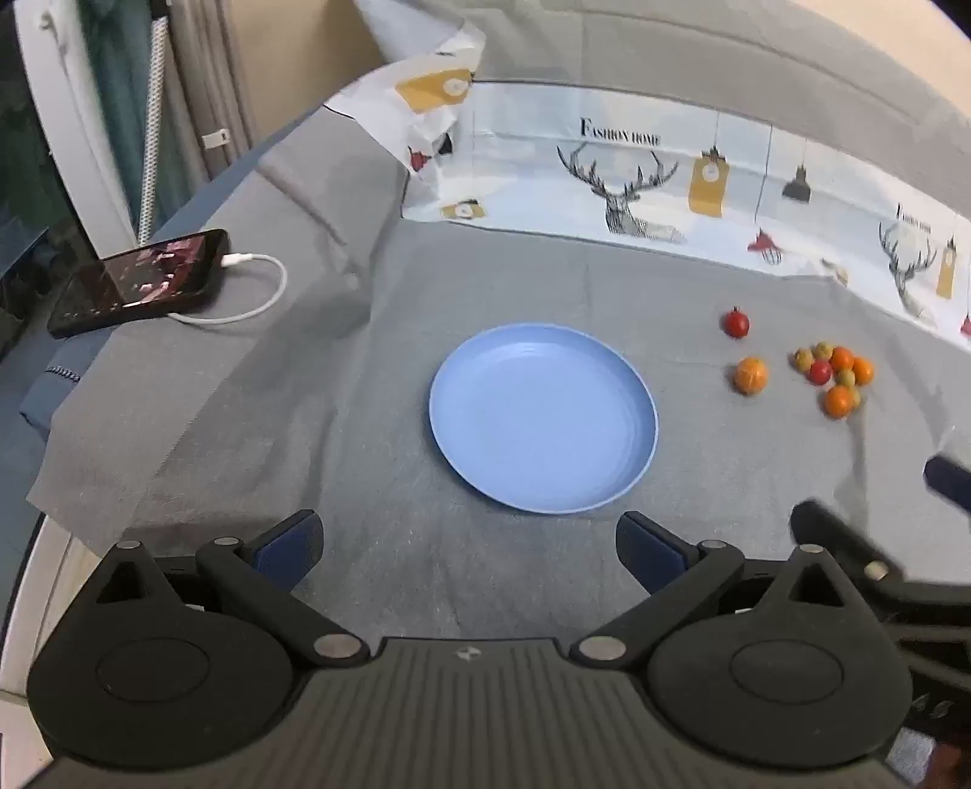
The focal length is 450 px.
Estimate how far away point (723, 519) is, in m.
0.333
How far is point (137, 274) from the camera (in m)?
0.253
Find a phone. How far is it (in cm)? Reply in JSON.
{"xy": [176, 275], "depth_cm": 25.3}
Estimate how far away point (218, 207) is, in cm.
30.8
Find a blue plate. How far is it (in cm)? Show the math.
Pixel: (541, 414)
Endpoints: (430, 399), (656, 437)
Apparent span = √((656 - 430)² + (437 - 399)²) = 229 px
Actual span ≈ 19.4 cm
Distance = focal length × actual span / apparent span = 450 × 19.4 / 229 = 38.1 cm
